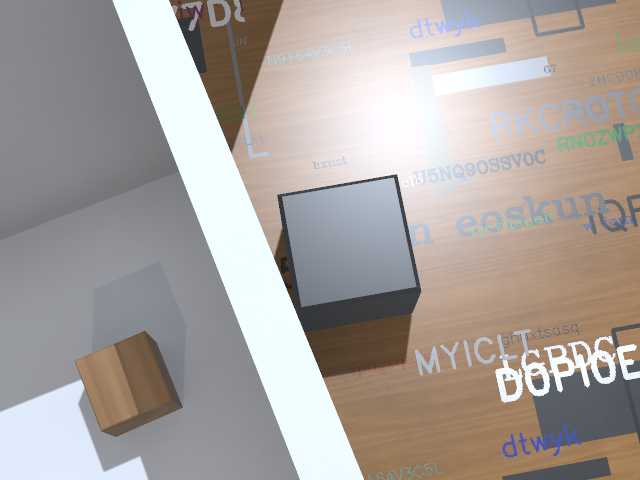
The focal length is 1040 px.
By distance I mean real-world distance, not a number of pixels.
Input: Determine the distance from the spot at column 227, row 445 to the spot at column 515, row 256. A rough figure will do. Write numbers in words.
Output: thirteen centimetres
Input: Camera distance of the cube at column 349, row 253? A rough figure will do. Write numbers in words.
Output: thirty-five centimetres
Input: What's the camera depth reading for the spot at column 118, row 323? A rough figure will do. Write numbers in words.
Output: thirty-eight centimetres
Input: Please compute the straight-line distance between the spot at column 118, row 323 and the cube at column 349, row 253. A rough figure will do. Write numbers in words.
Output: nine centimetres
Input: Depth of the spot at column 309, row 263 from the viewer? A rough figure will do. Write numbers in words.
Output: thirty-five centimetres
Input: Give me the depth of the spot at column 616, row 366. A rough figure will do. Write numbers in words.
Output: thirty-eight centimetres
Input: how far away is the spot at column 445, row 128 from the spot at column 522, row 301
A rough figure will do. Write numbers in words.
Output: seven centimetres
